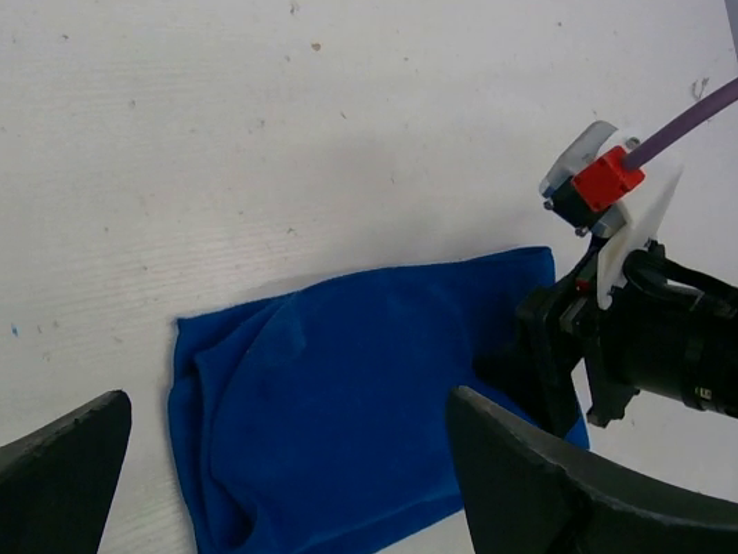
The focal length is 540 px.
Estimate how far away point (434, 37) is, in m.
0.395
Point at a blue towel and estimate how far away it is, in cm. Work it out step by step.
Location: (307, 398)
Opposite edges: (337, 278), (406, 535)
Span in pixels = √((406 − 337)² + (535 − 278)²) = 266 px
Actual span ≈ 16.6 cm
Distance = focal length × actual span ÷ span in pixels = 540 × 16.6 ÷ 266 = 33.7 cm
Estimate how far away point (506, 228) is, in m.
0.410
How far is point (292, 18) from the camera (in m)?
0.343
